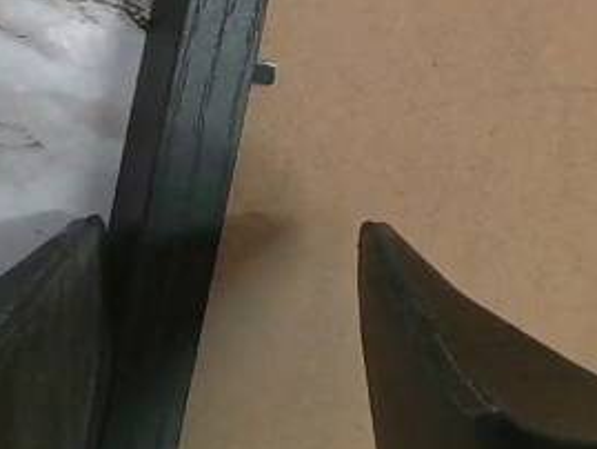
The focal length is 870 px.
1. What distance is point (513, 265) from the camera at, in meters? A rough figure will do.
0.20
2. Tell me the distance from the viewpoint to point (32, 232). Use meters. A rough figure will do.
0.15
3. Please tell me the depth of point (52, 292) as seen from the camera. Use meters. A rough figure will do.
0.11
4. Which one is more in the foreground, point (387, 367) or point (240, 385)?
point (387, 367)
5. What's the z-distance of point (243, 352) from the camera, in meters? A rough figure will do.
0.16
6. depth of point (569, 203)
Use meters. A rough figure will do.
0.20
